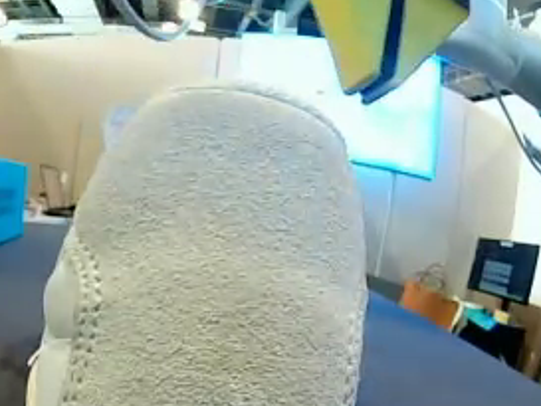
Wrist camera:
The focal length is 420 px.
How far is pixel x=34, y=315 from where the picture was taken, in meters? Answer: About 0.281 m.
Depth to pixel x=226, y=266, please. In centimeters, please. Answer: About 7.8 cm.
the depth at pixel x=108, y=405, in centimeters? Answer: About 6.4 cm.
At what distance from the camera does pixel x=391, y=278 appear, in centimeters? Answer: About 224.2 cm.
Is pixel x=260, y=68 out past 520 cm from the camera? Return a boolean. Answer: False
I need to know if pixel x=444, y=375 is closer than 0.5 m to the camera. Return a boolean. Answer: True
